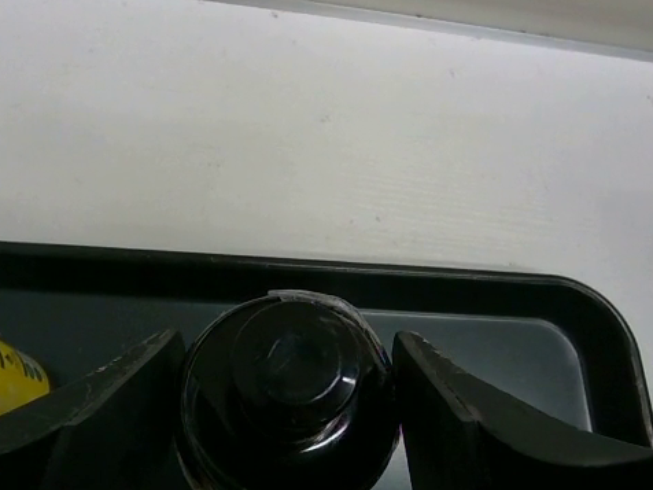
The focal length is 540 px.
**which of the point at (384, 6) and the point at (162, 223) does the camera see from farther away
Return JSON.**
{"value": "point at (384, 6)"}

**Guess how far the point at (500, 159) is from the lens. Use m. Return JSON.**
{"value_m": 0.324}

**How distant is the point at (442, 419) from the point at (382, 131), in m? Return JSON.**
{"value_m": 0.246}

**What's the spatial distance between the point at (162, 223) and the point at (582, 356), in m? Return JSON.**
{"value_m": 0.225}

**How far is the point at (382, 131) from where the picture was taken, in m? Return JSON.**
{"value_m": 0.320}

